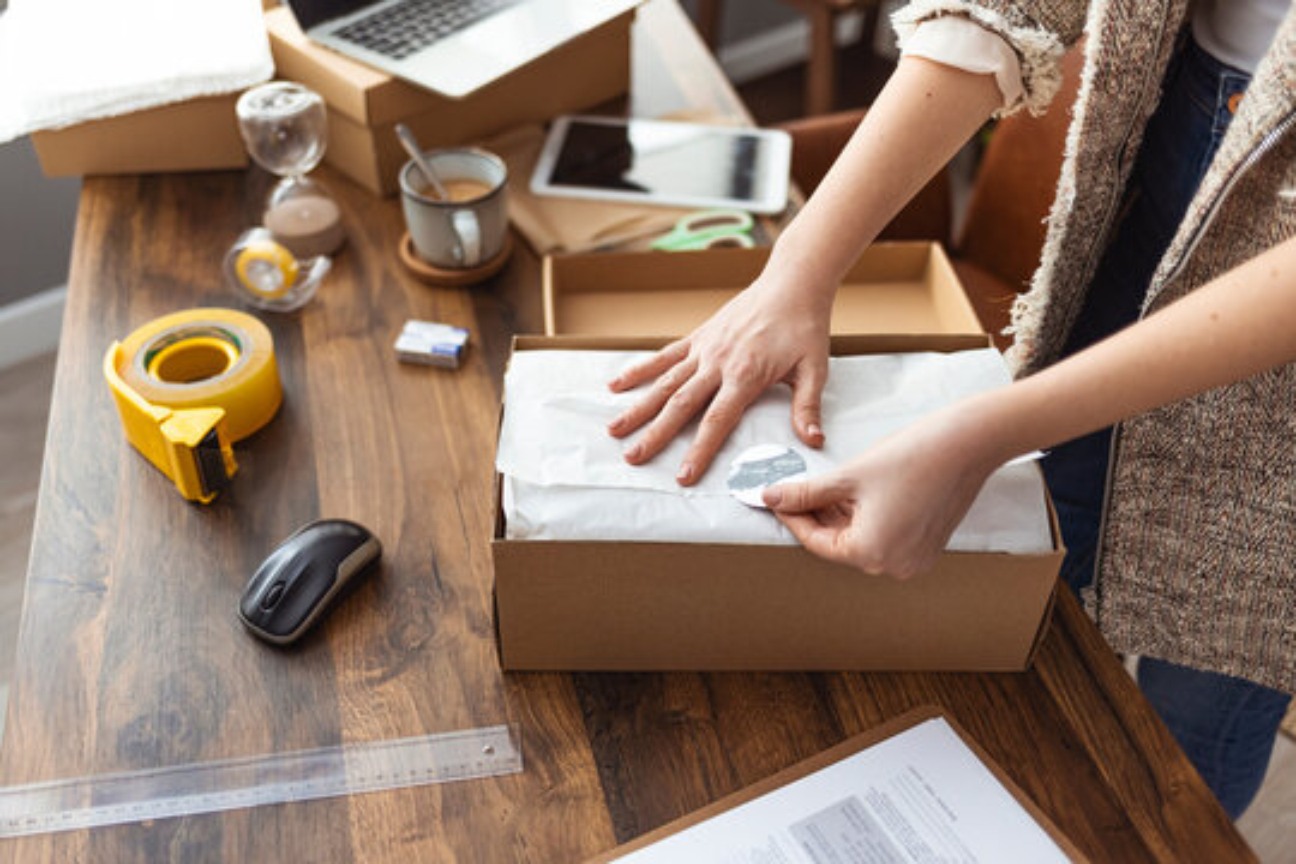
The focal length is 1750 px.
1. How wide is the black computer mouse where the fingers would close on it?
1.9 inches
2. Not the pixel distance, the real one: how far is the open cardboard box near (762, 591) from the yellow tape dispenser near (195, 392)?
16.1 inches
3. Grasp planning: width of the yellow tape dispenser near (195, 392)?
4.6 inches
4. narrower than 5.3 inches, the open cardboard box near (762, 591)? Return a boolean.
False
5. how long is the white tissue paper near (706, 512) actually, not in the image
12.4 inches
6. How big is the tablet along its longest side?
8.0 inches
